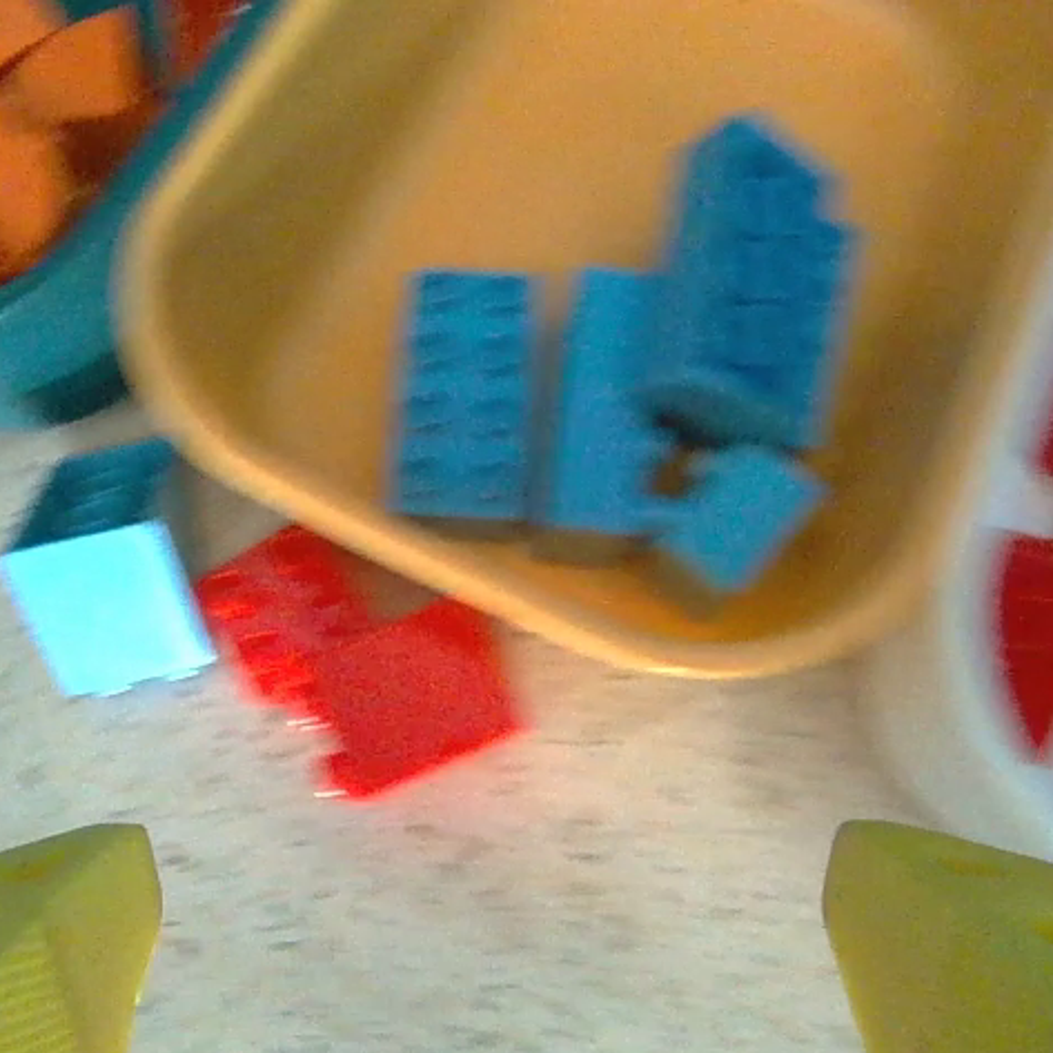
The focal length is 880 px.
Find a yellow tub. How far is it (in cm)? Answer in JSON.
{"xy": [392, 139], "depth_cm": 23.9}
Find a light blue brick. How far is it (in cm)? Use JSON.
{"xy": [90, 568], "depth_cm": 18.1}
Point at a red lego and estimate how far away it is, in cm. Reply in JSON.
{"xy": [412, 691], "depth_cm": 17.9}
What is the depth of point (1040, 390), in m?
0.161
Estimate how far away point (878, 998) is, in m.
0.083
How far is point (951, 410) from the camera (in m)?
0.162
